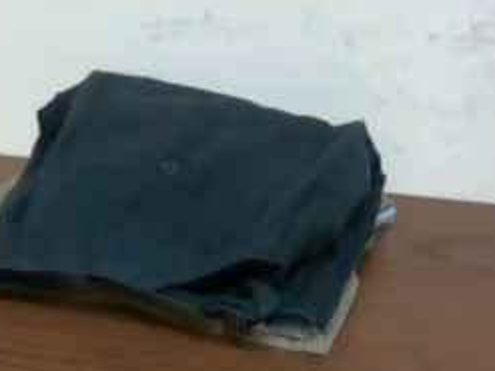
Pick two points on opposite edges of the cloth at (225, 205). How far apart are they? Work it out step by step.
Physical size ≈ 25.2 cm
Edges: (23, 175), (372, 227)
Apparent size = √((372 − 23)² + (227 − 175)²) = 353 px
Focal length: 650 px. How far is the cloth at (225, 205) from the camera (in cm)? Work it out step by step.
Depth = focal length × physical size / apparent size = 650 × 25.2 / 353 = 46.4 cm
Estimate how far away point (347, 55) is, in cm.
55.3
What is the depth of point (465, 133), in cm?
57.0
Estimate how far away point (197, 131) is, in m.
0.49
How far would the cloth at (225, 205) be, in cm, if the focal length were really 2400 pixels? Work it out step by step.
Depth = focal length × physical size / apparent size = 2400 × 25.2 / 353 = 171.3 cm
